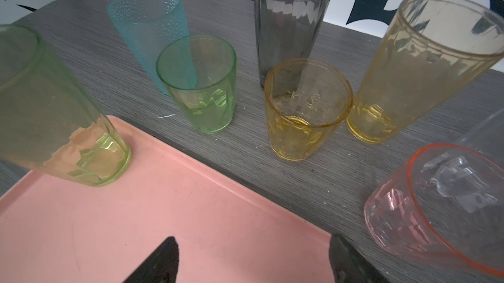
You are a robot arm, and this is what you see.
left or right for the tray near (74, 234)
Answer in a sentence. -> The tray near (74, 234) is positioned to the gripper's left.
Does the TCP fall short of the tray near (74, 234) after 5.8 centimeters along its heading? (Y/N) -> Y.
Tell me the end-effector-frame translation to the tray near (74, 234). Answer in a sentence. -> In the end effector's own frame, reaching the tray near (74, 234) takes a move of 18.6 centimeters left, 9.2 centimeters down and 7.5 centimeters forward.
